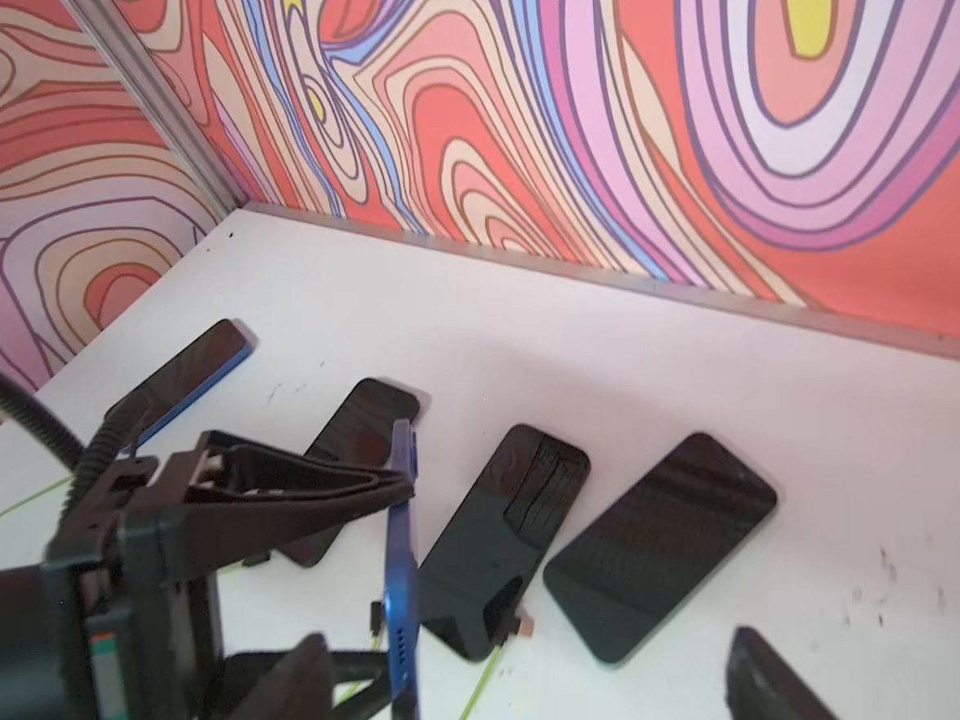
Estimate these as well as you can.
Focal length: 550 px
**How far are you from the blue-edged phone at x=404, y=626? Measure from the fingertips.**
7.8 centimeters

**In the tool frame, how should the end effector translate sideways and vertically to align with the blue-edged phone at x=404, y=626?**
left: 3.9 centimeters, then down: 5.0 centimeters

